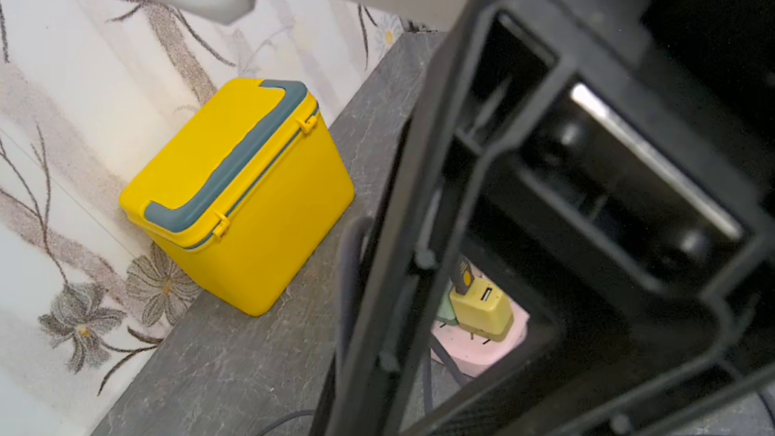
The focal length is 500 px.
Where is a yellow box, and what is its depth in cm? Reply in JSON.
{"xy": [244, 190], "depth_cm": 50.9}
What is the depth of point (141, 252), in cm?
63.5
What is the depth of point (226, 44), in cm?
67.1
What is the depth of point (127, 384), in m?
0.607
